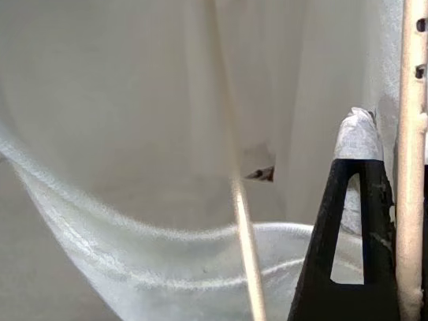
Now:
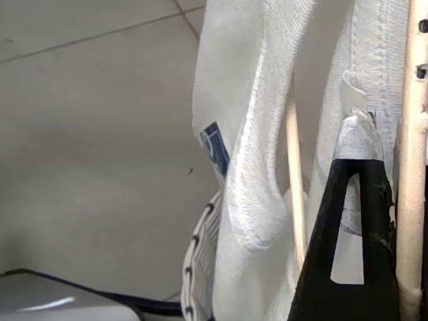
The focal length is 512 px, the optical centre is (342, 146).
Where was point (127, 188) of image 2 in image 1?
[71, 310]
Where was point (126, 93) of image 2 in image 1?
[33, 217]
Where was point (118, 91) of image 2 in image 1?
[24, 218]
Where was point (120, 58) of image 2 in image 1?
[13, 186]
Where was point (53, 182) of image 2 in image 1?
out of view
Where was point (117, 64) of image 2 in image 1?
[12, 193]
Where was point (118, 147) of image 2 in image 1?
[46, 274]
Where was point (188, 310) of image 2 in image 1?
out of view
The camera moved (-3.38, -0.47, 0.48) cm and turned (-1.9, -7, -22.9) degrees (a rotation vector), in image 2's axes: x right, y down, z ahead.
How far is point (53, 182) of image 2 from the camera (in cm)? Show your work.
Same point in image 1: out of view, so can't triangulate
Depth ≈ 89.8 cm
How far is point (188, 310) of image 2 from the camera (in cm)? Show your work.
Same point in image 1: out of view, so can't triangulate
Depth ≈ 51.4 cm
